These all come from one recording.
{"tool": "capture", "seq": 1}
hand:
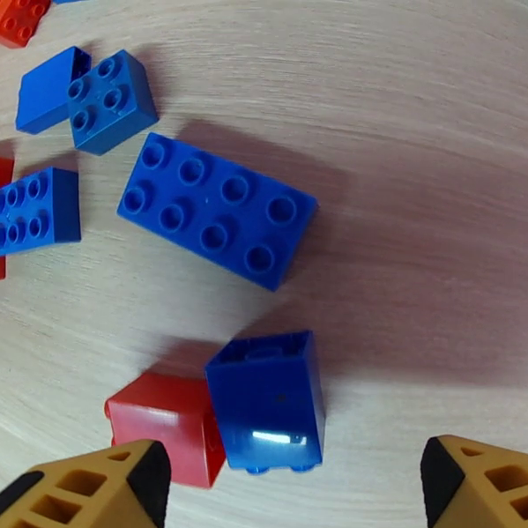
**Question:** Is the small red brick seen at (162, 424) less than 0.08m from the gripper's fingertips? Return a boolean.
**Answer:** true

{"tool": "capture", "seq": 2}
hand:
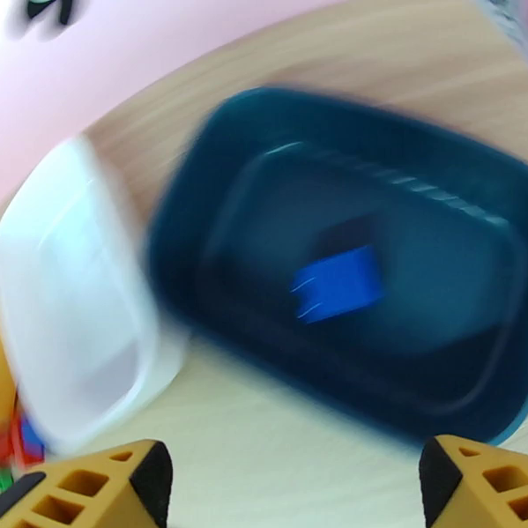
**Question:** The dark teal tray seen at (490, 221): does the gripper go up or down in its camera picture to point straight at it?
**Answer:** The answer is up.

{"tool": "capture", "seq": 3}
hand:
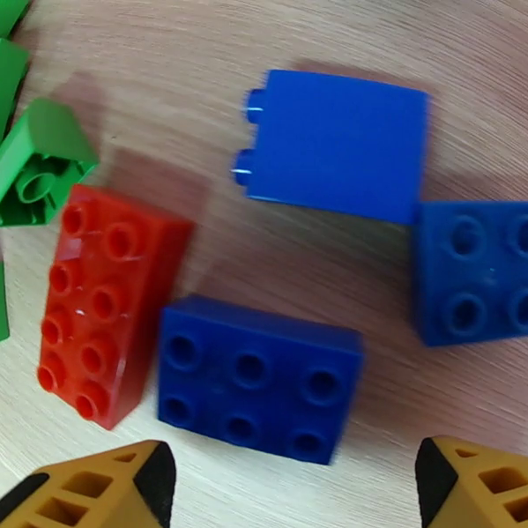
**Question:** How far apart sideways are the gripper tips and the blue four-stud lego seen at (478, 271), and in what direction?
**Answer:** It's 0.038m to the right.

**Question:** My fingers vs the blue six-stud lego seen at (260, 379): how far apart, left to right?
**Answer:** 0.009m to the left.

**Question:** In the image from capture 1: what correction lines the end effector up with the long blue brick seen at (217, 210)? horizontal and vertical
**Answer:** Roughly 0.025m to the left and 0.051m up.

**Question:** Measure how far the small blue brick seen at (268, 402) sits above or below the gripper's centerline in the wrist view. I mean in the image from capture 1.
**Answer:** Around 0.003m up, I think.

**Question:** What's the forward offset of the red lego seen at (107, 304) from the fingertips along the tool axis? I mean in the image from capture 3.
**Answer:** The red lego seen at (107, 304): 0.015m.

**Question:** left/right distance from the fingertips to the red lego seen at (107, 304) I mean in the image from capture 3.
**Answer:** For the red lego seen at (107, 304): 0.048m to the left.

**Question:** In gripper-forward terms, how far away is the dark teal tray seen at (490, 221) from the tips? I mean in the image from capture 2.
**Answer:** Estimated 0.156m.

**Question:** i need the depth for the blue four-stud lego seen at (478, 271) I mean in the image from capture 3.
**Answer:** That's 0.073m.

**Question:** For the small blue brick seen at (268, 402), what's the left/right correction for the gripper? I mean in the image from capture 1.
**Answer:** Roughly 0.009m to the left.

